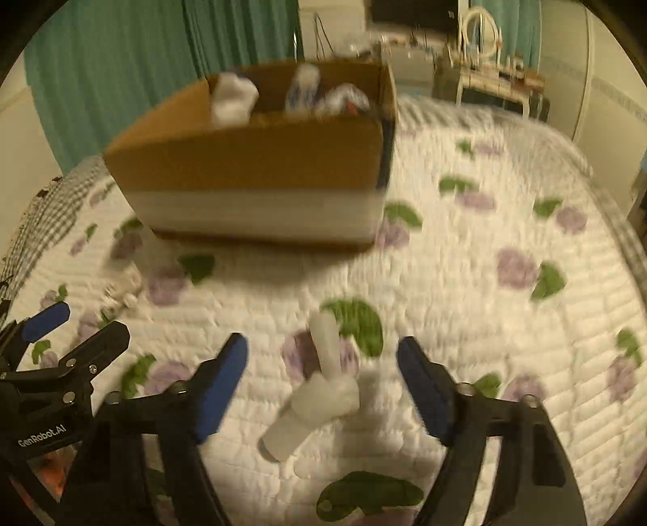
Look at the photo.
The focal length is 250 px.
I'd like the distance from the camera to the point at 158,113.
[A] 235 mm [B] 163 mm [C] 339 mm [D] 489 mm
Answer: [B] 163 mm
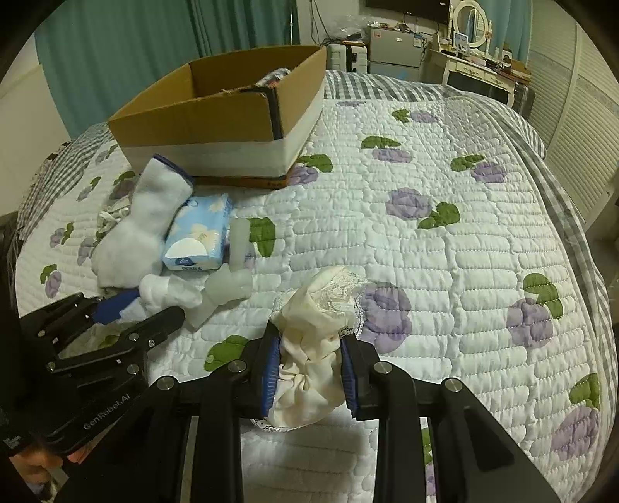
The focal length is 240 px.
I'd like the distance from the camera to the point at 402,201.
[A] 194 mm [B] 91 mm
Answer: [A] 194 mm
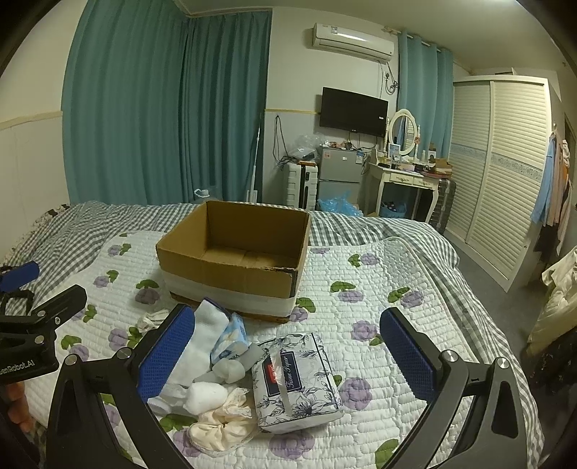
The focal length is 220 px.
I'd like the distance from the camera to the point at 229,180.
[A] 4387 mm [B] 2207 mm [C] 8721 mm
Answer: [B] 2207 mm
